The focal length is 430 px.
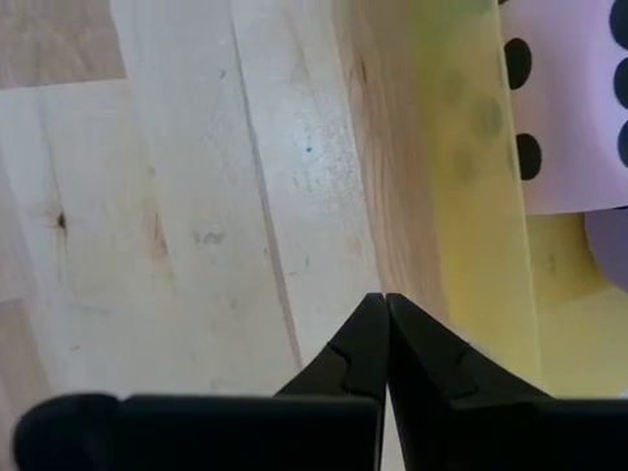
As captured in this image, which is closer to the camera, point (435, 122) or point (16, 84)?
point (16, 84)

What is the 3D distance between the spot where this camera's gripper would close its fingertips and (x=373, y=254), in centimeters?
9.1

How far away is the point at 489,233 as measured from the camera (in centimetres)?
16.7

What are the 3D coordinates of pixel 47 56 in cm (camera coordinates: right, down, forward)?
(-9.6, -6.5, 16.3)

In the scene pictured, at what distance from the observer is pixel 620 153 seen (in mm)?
131

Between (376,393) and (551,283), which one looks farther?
(551,283)

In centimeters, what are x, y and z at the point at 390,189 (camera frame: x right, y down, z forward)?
(3.6, -2.2, 19.8)

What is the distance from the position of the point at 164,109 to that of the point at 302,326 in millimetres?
106

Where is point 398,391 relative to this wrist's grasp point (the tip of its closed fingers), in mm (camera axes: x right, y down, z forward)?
(-2, 12, -22)

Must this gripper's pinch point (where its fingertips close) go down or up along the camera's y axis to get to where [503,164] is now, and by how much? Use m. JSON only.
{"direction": "up", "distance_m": 0.045}

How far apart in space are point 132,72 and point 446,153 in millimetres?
131

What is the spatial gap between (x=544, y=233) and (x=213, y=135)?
175mm

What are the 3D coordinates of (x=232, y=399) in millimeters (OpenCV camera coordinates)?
(-7, 14, 36)

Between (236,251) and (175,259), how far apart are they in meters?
0.024

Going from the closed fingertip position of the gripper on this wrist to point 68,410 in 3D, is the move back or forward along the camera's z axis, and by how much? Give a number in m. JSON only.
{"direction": "back", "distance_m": 0.070}

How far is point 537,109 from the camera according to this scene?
139mm

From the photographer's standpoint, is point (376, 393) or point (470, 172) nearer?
point (376, 393)

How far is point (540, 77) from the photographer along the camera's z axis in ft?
0.442

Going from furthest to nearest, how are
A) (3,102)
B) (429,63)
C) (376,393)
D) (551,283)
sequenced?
(551,283) → (429,63) → (3,102) → (376,393)

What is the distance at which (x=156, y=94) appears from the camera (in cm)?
17.2

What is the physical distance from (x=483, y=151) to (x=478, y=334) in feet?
0.274

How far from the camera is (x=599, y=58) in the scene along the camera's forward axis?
12.5cm

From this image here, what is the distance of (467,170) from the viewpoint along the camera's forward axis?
17.1cm

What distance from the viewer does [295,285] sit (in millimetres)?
189

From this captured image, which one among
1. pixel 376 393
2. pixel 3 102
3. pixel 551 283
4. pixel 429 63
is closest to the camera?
pixel 376 393

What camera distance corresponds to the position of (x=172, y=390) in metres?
0.179

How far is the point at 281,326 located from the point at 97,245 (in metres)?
0.080
